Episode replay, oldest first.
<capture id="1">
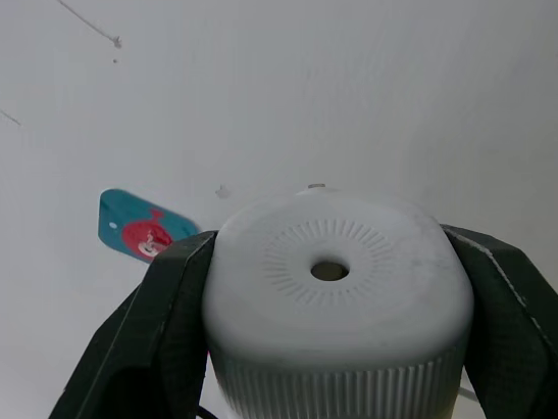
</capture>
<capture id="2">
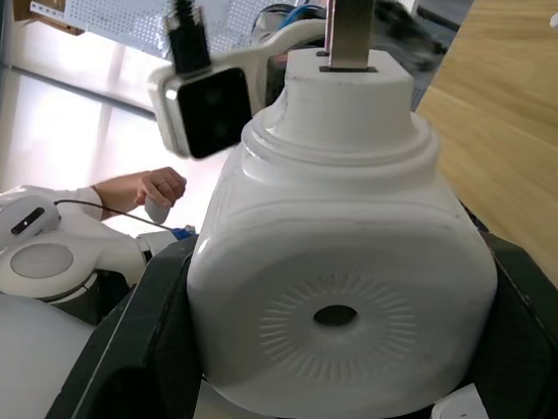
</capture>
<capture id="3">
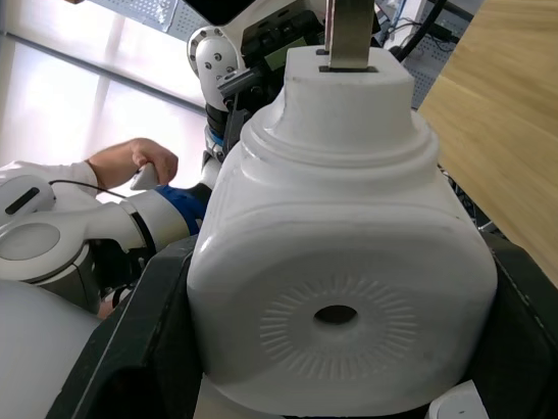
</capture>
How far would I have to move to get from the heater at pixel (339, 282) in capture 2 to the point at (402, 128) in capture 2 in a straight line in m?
0.03 meters

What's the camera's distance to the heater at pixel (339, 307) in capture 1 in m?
0.07 meters

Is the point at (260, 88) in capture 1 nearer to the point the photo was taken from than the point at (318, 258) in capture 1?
no

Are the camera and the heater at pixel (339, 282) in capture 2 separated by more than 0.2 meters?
no

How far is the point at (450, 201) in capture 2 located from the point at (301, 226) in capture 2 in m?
0.03 meters

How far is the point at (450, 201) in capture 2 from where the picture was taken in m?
0.07 meters

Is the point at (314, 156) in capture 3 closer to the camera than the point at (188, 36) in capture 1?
yes

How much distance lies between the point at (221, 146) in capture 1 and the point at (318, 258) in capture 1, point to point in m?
0.18 meters

